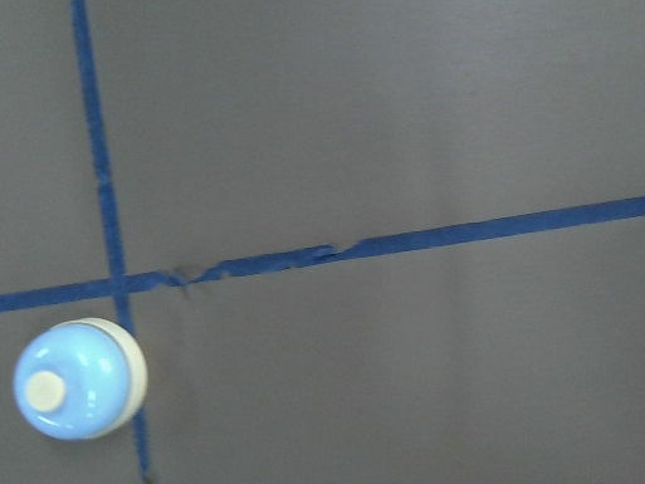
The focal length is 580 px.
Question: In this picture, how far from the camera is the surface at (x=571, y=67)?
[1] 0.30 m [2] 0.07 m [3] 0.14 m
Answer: [1]

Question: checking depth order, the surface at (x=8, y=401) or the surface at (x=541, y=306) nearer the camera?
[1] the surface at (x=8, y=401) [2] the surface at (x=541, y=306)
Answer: [2]

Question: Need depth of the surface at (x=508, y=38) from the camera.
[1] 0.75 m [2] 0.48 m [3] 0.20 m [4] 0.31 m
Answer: [4]

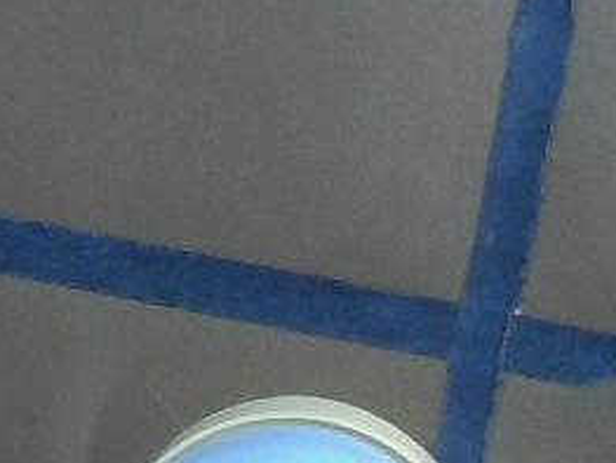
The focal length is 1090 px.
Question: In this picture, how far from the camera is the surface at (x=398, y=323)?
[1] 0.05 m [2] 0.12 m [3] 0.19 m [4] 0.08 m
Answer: [3]

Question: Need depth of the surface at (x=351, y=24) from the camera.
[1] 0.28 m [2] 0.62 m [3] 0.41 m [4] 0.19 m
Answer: [4]

